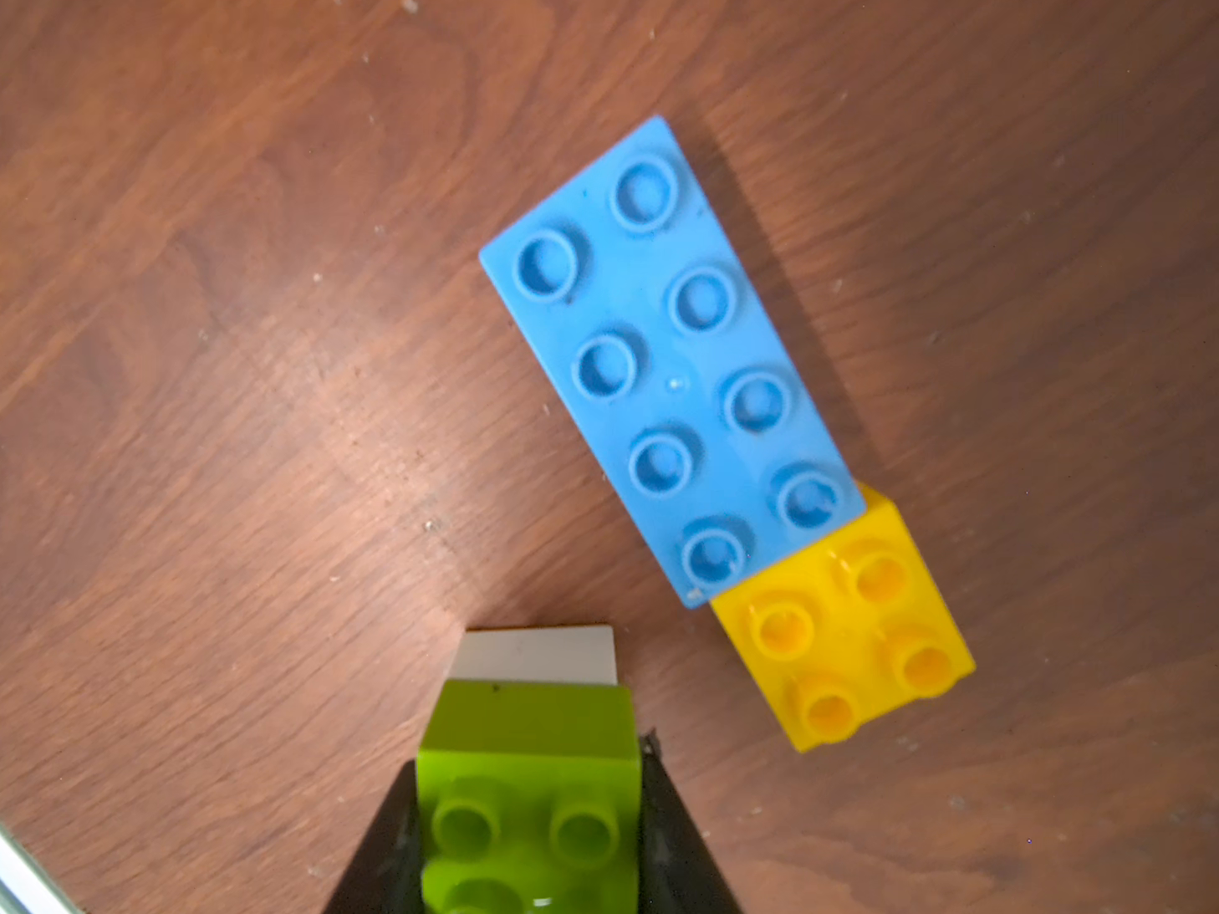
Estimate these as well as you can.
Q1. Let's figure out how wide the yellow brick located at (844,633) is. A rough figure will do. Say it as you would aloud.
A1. Three centimetres

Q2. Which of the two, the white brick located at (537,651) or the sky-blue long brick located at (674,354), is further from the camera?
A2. The white brick

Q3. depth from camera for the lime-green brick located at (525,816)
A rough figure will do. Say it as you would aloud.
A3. Eight centimetres

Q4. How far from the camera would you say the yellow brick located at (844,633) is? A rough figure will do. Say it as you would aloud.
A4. Nine centimetres

